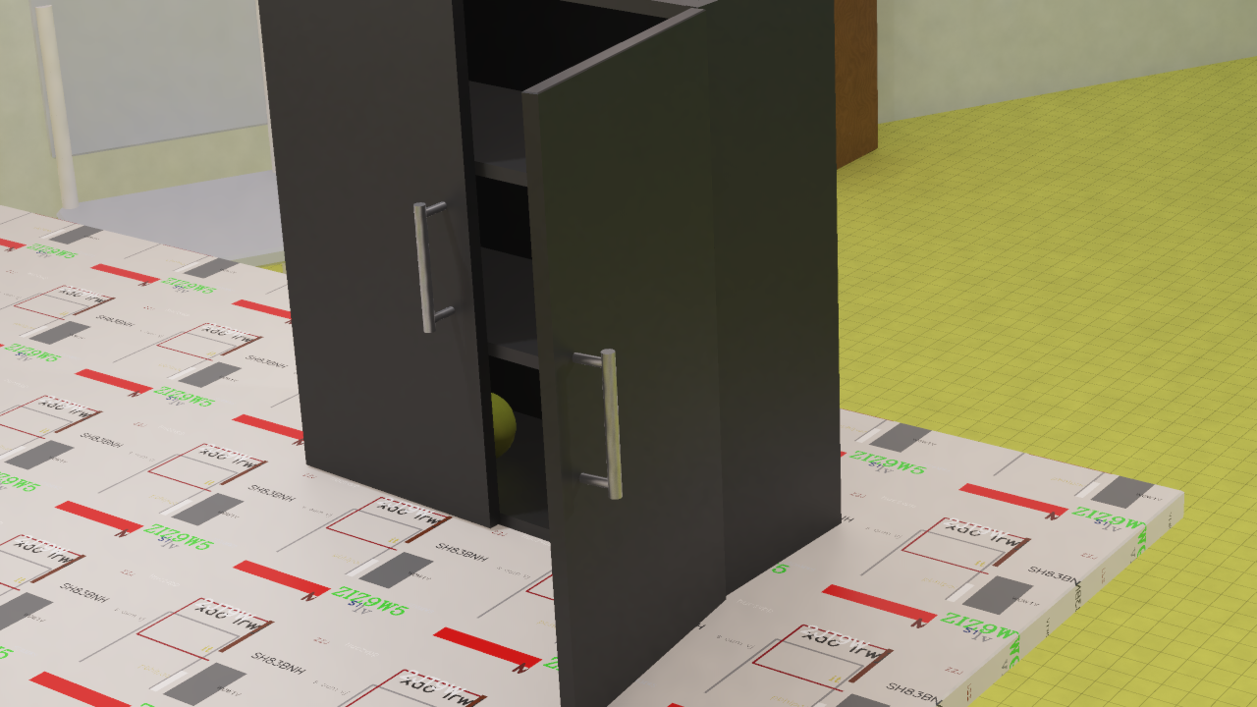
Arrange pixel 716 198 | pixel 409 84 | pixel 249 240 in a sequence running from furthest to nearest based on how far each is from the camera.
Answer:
pixel 249 240, pixel 409 84, pixel 716 198

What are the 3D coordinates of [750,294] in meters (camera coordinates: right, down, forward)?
(0.105, -0.051, 2.149)

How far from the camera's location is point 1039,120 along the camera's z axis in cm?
611.9

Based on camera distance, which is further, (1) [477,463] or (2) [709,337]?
(1) [477,463]

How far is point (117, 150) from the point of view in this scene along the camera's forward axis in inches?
212.56

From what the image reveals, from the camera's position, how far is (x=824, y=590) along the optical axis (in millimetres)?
2220

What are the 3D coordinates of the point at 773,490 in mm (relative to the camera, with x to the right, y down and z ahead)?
(130, 123, 2242)

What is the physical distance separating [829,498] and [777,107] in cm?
39.9

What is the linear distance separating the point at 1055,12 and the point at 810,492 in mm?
4176

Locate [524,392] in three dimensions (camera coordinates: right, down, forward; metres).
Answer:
(-0.106, 0.040, 2.567)

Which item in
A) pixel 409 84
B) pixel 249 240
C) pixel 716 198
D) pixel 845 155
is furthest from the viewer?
pixel 845 155

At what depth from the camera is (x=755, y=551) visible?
2.240m

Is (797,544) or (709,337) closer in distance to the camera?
(709,337)

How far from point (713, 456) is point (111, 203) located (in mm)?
2478

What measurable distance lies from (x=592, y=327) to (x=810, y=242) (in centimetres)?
34.3

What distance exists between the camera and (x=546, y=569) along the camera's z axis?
228.3 cm

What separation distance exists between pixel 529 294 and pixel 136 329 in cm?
67.1

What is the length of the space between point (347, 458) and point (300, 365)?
0.335 feet

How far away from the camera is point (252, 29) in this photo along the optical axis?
4411mm

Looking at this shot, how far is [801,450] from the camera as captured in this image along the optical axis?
226.3 cm

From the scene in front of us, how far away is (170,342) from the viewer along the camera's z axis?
284.4cm

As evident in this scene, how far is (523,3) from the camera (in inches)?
94.10
